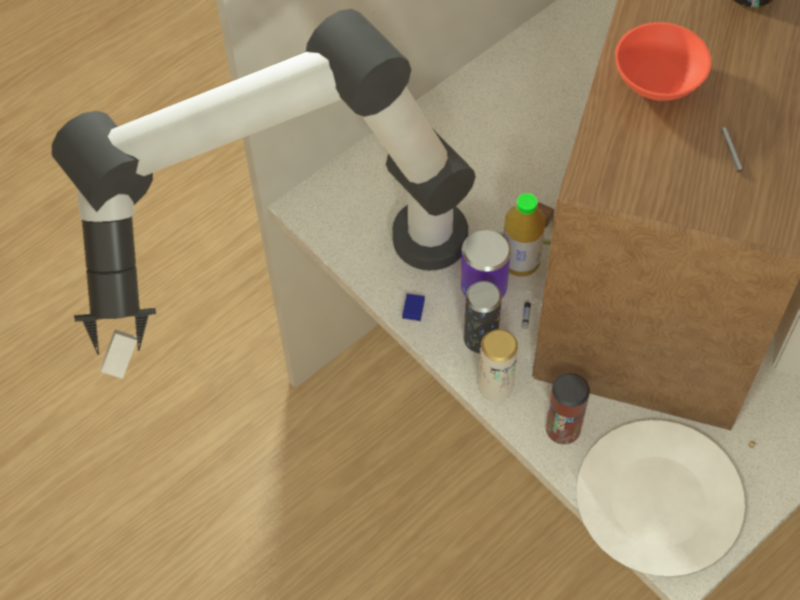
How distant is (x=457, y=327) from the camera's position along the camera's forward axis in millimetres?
2109

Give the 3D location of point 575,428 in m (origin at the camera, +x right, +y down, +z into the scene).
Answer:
(0.253, 0.186, 1.959)

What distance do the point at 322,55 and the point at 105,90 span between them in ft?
5.341

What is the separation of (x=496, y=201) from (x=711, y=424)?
20.03 inches

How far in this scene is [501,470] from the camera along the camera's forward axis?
105.55 inches

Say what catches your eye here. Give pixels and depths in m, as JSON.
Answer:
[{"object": "can", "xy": [497, 364], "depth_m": 1.938}, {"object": "block", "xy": [413, 307], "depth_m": 2.112}]

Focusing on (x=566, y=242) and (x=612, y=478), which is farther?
(x=612, y=478)

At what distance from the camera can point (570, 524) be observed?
2.621 meters

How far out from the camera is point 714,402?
1955 millimetres

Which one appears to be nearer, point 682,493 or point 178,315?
point 682,493

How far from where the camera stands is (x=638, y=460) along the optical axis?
6.513 ft

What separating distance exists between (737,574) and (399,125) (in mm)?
1239

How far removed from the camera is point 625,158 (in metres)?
1.690

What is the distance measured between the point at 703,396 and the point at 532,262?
1.146 ft

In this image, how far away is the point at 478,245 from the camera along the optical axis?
2055mm

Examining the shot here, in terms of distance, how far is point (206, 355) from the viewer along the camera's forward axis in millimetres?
2825

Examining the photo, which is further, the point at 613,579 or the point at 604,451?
the point at 613,579

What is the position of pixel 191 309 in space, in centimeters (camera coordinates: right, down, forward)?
(-44.3, 2.0, 288.2)
